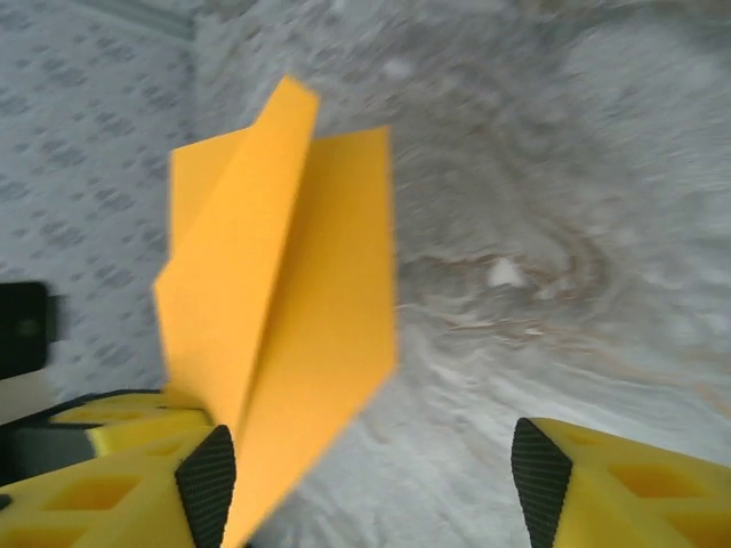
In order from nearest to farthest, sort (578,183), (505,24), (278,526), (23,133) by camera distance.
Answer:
1. (578,183)
2. (505,24)
3. (278,526)
4. (23,133)

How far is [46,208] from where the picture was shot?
1.962ft

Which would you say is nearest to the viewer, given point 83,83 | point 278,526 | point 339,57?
point 339,57

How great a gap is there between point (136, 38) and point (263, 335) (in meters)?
0.71

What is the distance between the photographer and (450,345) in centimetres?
29.2

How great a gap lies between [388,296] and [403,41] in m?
0.24

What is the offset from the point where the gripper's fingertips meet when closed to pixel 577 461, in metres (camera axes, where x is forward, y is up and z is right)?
(-0.023, 0.005, 0.033)

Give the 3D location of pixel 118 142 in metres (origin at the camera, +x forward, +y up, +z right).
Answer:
(0.657, 0.197, -0.369)

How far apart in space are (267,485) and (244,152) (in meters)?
0.13

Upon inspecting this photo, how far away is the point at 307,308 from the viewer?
0.17 metres

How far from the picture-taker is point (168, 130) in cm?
70.1

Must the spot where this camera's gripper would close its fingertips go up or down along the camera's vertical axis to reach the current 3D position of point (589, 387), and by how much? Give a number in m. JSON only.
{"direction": "down", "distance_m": 0.022}

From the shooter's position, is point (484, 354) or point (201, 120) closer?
point (484, 354)

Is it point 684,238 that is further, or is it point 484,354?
point 484,354

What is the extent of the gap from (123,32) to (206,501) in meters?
0.79

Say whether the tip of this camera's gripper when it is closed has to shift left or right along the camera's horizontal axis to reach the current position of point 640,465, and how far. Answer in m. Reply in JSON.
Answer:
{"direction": "right", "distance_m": 0.043}

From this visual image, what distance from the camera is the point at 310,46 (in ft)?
1.39

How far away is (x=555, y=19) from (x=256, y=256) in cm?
20.6

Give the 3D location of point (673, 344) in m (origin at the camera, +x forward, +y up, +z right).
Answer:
(0.196, -0.031, 0.136)

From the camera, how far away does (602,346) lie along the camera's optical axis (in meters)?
0.22

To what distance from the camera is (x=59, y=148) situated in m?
0.61

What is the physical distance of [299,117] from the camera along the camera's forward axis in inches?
6.19

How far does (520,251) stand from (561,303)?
0.04 meters

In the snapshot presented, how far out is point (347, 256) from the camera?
16.9 cm

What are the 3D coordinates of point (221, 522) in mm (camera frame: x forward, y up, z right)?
(93, -52, -31)

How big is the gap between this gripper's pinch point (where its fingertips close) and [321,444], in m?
0.08
